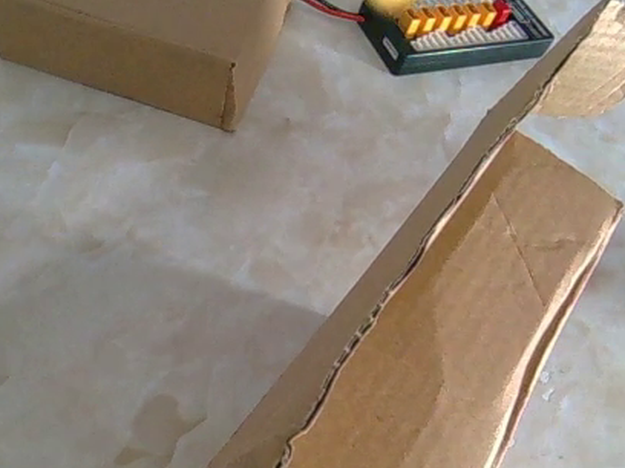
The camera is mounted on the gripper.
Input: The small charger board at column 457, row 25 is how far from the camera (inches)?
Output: Approx. 18.9 in
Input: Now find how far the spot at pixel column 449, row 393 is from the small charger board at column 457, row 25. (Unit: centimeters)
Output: Approx. 39.9 cm
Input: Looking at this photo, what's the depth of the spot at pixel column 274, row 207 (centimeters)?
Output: Approx. 36.0 cm
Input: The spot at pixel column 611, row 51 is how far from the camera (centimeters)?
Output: Approx. 15.9 cm
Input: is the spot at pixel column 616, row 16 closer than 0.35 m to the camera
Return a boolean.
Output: True
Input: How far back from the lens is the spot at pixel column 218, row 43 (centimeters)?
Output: Approx. 35.5 cm
